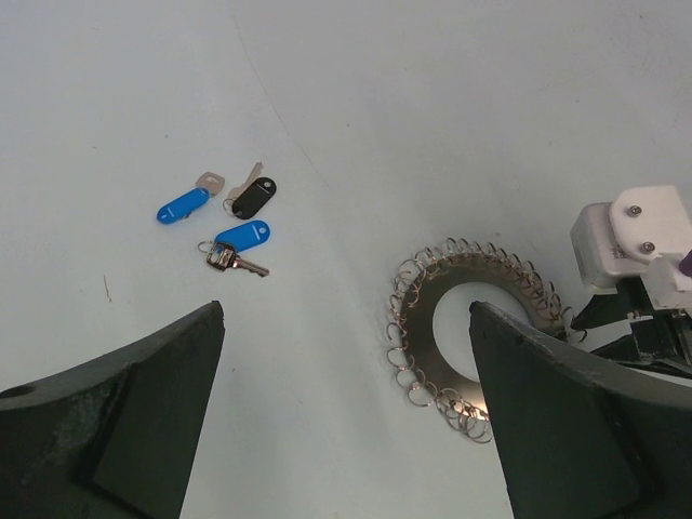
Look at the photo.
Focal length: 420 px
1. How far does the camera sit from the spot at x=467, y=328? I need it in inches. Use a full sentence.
In this image, the depth of the spot at x=467, y=328 is roughly 13.6 in.
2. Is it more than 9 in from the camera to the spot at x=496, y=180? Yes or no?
Yes
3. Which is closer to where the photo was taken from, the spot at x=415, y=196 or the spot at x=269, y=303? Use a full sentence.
Looking at the spot at x=415, y=196 and the spot at x=269, y=303, what sits nearer the lens is the spot at x=269, y=303.
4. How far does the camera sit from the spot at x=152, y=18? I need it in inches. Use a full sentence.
The spot at x=152, y=18 has a depth from the camera of 18.2 in.
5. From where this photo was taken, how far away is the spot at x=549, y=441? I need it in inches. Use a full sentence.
The z-distance from the camera to the spot at x=549, y=441 is 3.6 in.
